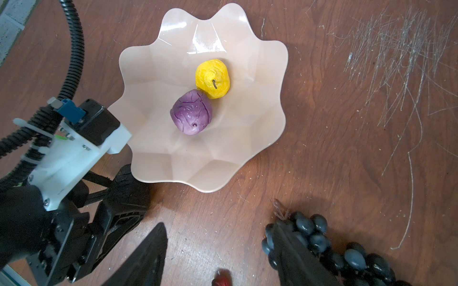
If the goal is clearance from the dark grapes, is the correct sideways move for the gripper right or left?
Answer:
Left
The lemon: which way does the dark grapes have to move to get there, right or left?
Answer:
Left
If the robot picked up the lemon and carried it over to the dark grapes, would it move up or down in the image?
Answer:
Down
